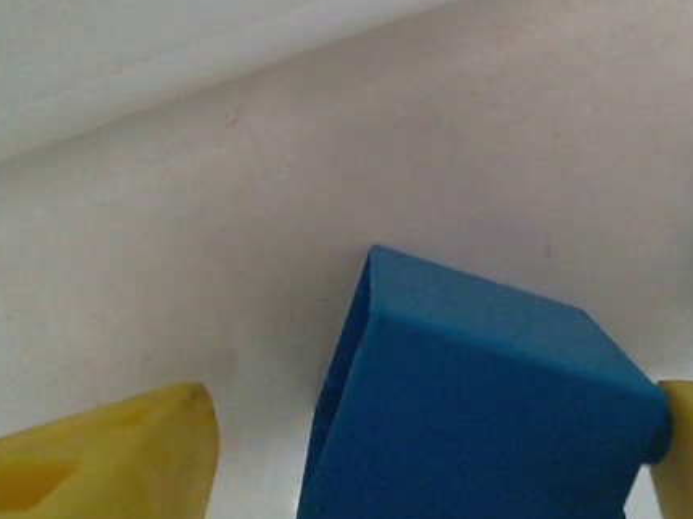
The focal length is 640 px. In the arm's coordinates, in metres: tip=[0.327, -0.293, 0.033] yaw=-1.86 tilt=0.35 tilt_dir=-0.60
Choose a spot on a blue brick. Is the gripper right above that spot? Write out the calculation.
Blue brick: at (468, 439)
Where the gripper would land: (430, 415)
Gap right in the image ≈ 0.002 m
Gap up in the image ≈ 0.006 m (as if seen from straight overhead; perspective puts the point's pixel below the landing spot)
Image right, in the arm's axes = (cos(yaw), sin(yaw)) = (cos(-1.86), sin(-1.86)) = (-0.285, -0.958)
Image up, in the arm's axes = (-sin(yaw), cos(yaw)) = (0.958, -0.285)
Move = gap right × image right + gap up × image up = 0.002 × (-0.285, -0.958) + 0.006 × (0.958, -0.285) = (0.005, -0.004) m
New position = tip + move = (0.327, -0.293) + (0.005, -0.004) = (0.332, -0.297) m
Length of the move = √(0.005² + (-0.004)²) = 0.006 m
Lined up (within 0.02 m)? 0.006 < 0.02, so yes
